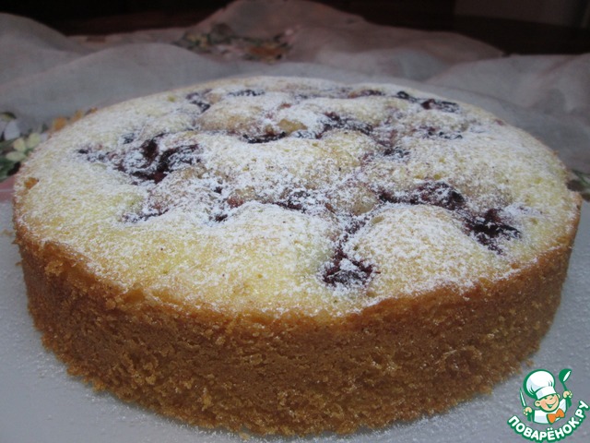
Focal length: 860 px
the round cake seen at (295, 253) length = 215 mm
the round cake seen at (295, 253) camera depth = 324 mm
